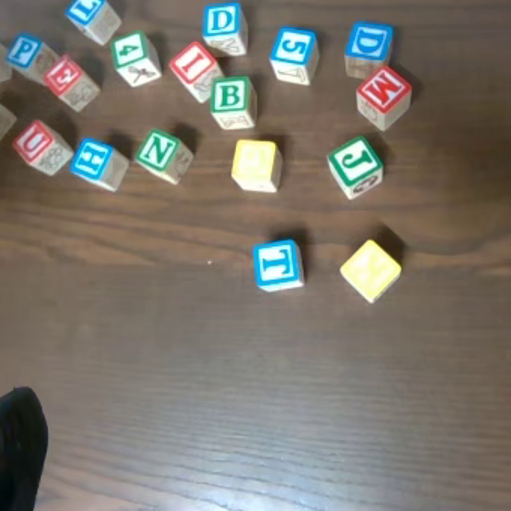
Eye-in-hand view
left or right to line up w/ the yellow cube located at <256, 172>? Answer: left
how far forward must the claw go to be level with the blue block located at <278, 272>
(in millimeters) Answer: 229
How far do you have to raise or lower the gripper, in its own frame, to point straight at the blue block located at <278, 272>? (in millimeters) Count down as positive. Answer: 93
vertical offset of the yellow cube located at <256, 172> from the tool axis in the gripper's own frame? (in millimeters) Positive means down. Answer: 35
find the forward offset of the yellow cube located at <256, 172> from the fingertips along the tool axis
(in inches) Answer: 10.9
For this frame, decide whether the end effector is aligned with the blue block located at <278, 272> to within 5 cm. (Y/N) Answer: N.
